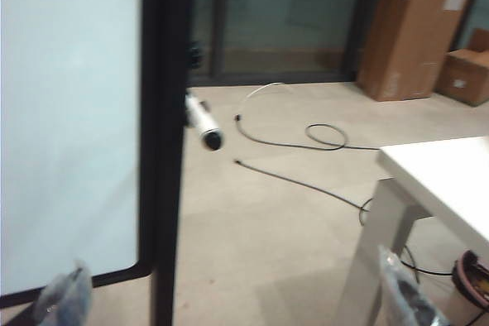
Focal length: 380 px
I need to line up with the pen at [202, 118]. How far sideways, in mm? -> Looks like 48 millimeters left.
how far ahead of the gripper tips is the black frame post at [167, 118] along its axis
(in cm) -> 19.8 centimeters from the fingertips.
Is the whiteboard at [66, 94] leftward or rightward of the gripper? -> The answer is left.
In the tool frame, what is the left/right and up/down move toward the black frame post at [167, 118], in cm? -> You'd move 7.7 centimeters left and 7.1 centimeters down.
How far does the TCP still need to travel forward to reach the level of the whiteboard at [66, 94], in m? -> 0.182 meters more.
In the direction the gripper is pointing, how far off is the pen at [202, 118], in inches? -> Still 7.6 inches.
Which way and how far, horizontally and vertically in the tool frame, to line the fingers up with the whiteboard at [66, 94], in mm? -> It's 143 millimeters left and 43 millimeters down in the gripper's frame.
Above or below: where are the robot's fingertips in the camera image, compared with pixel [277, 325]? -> The robot's fingertips appear above pixel [277, 325] in the camera image.
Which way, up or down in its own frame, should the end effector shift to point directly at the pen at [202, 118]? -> In gripper coordinates, pointing straight at the pen at [202, 118] requires the gripper to move down.
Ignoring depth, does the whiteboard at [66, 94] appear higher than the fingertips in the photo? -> Yes.
